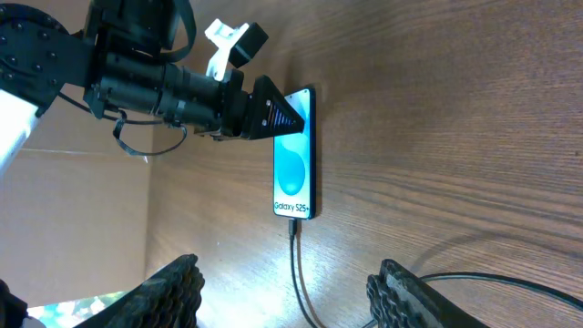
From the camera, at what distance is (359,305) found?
297 millimetres

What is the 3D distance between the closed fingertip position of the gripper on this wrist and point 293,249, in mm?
292

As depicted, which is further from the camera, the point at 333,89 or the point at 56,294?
the point at 56,294

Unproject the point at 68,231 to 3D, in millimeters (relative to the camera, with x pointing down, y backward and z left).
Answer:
(185, -786, 591)

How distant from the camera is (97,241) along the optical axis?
828 mm

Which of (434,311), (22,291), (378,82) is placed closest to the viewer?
(434,311)

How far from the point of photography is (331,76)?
34.2cm

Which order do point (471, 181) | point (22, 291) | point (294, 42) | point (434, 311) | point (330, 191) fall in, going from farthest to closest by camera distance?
1. point (22, 291)
2. point (294, 42)
3. point (330, 191)
4. point (471, 181)
5. point (434, 311)

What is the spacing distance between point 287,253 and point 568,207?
28.5 cm

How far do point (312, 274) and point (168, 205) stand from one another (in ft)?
1.723

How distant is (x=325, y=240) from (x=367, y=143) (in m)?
0.121

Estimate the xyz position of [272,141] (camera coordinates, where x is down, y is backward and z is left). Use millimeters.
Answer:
(-31, -424, 23)

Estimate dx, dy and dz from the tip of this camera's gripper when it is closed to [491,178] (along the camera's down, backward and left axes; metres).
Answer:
(-0.024, -0.119, -0.148)

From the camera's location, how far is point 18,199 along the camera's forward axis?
71.9 cm

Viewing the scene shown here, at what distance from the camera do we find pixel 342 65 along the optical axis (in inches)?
12.93

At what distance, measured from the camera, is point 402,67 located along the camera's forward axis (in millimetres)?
273

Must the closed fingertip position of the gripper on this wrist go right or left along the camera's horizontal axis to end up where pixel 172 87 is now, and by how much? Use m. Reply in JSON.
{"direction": "left", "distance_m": 0.107}

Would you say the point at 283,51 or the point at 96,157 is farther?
the point at 96,157

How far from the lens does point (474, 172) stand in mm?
223

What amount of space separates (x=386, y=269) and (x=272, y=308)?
363 millimetres

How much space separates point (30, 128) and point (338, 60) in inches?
11.53

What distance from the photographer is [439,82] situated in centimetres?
24.6

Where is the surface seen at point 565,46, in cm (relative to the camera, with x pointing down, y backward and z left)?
(-7.4, -18.7, -17.6)

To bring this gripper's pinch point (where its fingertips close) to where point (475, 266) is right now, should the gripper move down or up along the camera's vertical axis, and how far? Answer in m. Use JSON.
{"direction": "down", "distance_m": 0.043}

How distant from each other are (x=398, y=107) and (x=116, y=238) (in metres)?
0.882

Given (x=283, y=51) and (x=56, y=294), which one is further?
(x=56, y=294)

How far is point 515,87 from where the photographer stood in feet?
0.674
